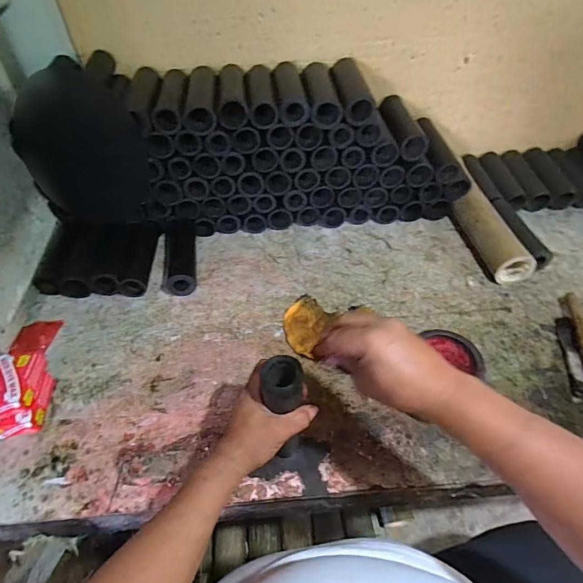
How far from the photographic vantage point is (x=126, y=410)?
609 mm

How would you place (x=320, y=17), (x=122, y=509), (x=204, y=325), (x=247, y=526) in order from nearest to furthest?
(x=122, y=509) → (x=204, y=325) → (x=320, y=17) → (x=247, y=526)

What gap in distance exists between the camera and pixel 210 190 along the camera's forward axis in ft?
2.73

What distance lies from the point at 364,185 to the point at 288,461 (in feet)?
1.89

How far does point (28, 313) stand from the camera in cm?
73.9

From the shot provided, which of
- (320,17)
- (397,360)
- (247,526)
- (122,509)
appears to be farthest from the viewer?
(247,526)

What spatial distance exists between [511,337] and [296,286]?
391 mm

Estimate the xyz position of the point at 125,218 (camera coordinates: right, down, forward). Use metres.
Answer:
(-0.344, -0.150, 0.831)

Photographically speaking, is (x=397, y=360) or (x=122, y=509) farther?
(x=122, y=509)

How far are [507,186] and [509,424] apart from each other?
78.7 centimetres

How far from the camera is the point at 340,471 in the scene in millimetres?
546

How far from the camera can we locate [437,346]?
57.5 centimetres

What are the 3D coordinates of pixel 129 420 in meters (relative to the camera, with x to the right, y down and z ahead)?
(-0.244, 0.195, 0.595)

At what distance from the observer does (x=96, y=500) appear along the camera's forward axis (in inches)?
20.49

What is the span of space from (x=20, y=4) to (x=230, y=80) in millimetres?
403

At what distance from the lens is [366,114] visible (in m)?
0.74

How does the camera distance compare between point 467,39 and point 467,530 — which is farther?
point 467,530

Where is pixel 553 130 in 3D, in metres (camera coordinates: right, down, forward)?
(0.644, -0.394, 1.004)

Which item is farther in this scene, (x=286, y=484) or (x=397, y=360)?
(x=286, y=484)

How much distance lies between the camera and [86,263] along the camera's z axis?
77.7 cm

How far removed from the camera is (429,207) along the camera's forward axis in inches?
35.82

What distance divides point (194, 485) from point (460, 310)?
55.1cm

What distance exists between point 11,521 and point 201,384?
0.29 metres
